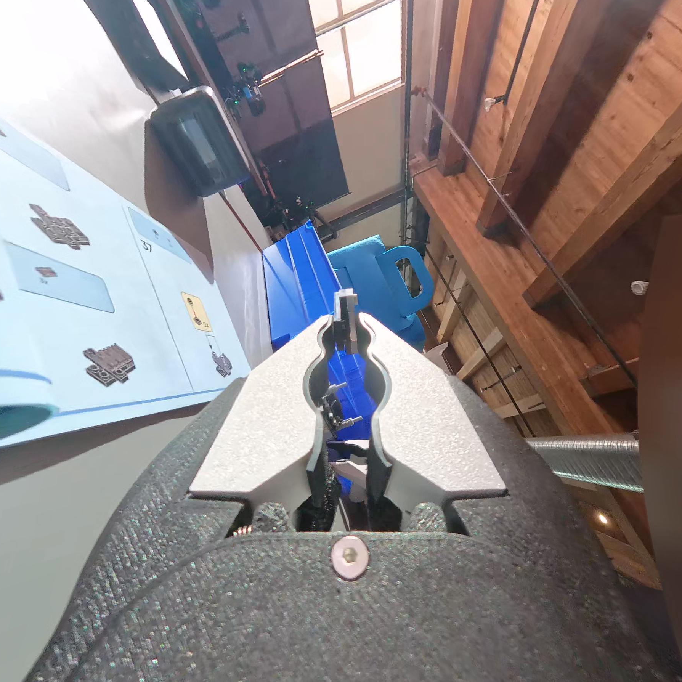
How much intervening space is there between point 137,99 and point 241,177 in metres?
0.097

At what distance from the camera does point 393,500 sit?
0.076m

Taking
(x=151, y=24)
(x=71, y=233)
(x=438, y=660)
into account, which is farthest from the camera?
(x=151, y=24)

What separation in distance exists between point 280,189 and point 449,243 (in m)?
2.523

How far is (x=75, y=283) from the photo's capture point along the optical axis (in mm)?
121

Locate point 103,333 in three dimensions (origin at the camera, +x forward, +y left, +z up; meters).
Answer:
(0.123, 0.092, 0.003)

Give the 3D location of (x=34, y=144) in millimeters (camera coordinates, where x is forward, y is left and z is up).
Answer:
(133, 126, 81)

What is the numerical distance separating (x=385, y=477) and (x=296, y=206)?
4140 millimetres

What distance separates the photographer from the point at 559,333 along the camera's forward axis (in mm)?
3722

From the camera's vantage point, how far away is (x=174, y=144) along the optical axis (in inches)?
11.39

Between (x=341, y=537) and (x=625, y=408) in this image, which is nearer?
(x=341, y=537)

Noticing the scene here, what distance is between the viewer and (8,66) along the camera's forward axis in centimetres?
14.0

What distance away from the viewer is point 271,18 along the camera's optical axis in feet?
9.516

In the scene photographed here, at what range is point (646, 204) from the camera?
7.375ft

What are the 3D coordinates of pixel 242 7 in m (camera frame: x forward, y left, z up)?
(2.757, 0.838, 2.868)

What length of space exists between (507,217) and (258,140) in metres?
3.291

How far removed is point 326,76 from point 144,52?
432.1cm

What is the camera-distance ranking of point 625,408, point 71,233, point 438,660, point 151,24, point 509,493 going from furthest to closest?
1. point 625,408
2. point 151,24
3. point 71,233
4. point 509,493
5. point 438,660

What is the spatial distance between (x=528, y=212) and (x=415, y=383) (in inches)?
176.37

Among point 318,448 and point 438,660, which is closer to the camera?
point 438,660

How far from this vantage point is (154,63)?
325 mm

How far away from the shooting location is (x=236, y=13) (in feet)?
9.096
